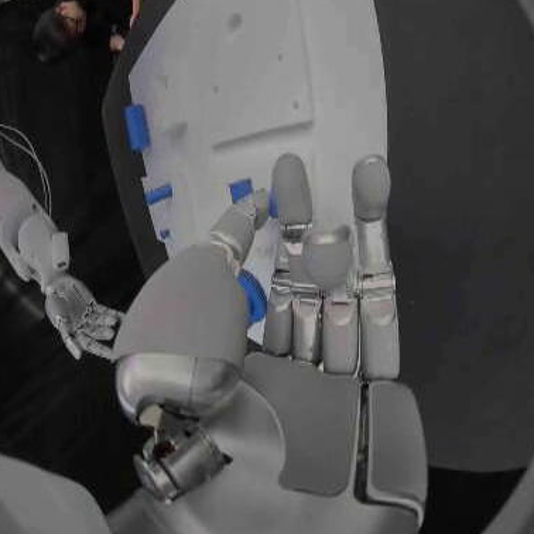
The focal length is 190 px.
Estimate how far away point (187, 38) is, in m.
0.156
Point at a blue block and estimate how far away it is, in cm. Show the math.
Position in the image: (136, 123)
Edges: (134, 104), (141, 152)
Span in the image = √((141 − 134)² + (152 − 104)²) = 49 px
Actual span ≈ 6.7 cm
Distance from the camera = focal length × actual span ÷ span in the image = 190 × 6.7 ÷ 49 = 26.0 cm
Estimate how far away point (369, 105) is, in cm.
9.5
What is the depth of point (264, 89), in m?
0.127
